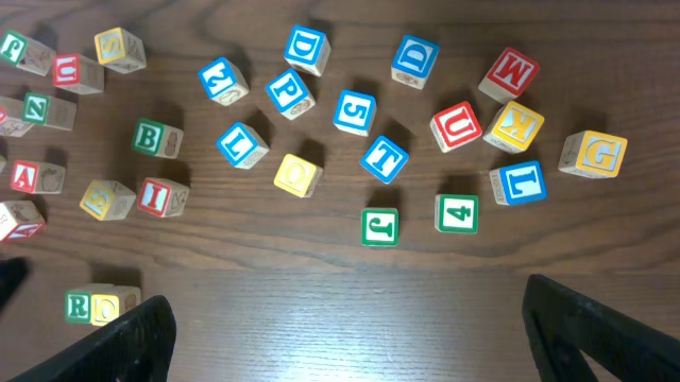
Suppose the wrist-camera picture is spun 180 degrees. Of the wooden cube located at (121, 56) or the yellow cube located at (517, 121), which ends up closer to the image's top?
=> The yellow cube.
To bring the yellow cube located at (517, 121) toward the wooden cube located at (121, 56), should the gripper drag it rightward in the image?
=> No.
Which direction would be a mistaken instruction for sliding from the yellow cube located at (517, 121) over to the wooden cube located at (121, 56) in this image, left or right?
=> Right.
